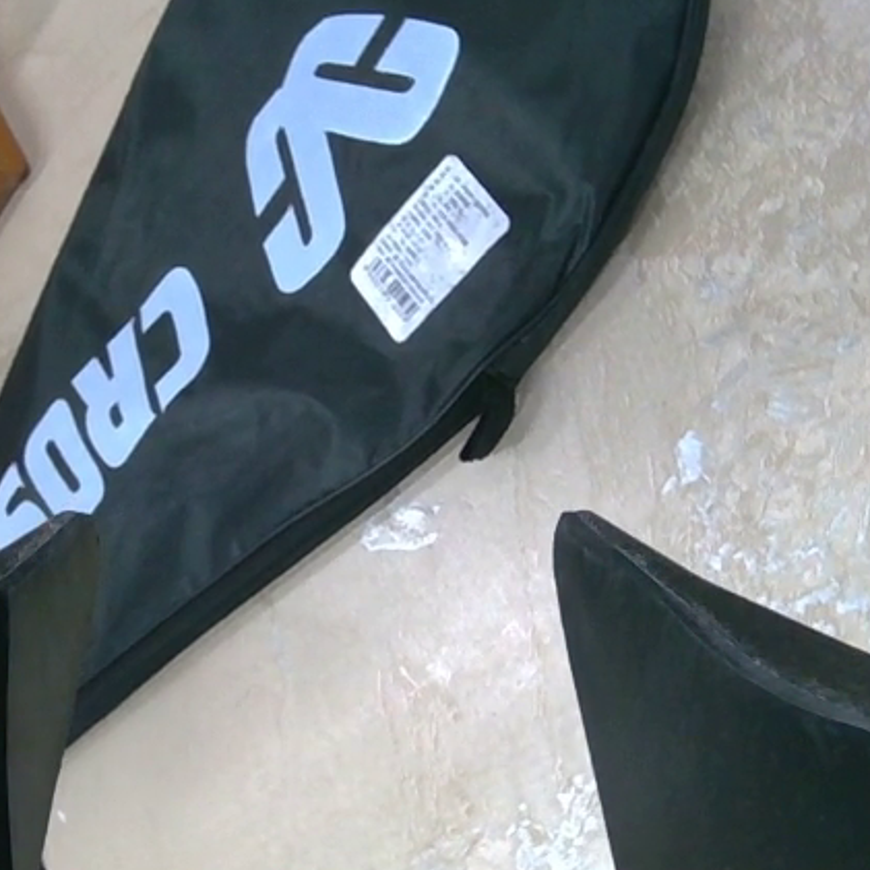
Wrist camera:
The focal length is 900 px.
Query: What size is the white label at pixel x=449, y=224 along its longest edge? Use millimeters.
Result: Roughly 58 millimeters
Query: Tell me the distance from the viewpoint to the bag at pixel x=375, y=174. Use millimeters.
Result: Roughly 317 millimeters
